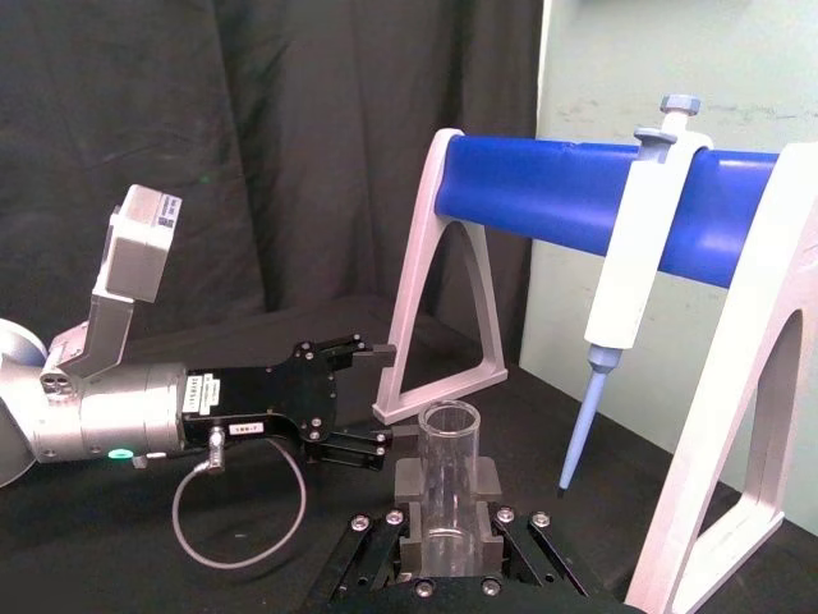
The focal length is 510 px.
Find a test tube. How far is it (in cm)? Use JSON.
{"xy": [450, 422], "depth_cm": 14.5}
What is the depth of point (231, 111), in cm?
65.5
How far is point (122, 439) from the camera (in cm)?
30.0
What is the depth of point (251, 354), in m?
0.66
